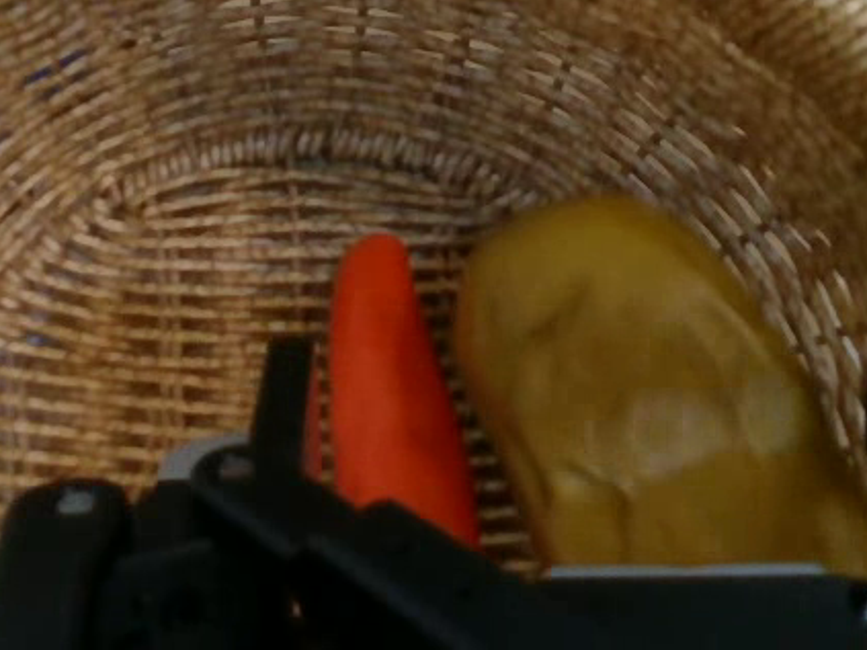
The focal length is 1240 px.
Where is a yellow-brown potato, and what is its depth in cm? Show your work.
Position in the image: (650, 382)
Opposite edges: (520, 492), (793, 355)
Size in the image = √((793 - 520)² + (492 - 355)²) = 305 px
True size ≈ 5.0 cm
Distance from the camera = focal length · true size / size in the image = 1240 · 5.0 / 305 = 20.3 cm
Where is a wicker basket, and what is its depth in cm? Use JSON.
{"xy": [5, 201], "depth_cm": 26.4}
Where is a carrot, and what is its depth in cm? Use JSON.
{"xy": [386, 396], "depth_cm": 22.5}
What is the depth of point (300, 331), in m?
0.258
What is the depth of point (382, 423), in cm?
22.2
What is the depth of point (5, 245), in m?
0.266
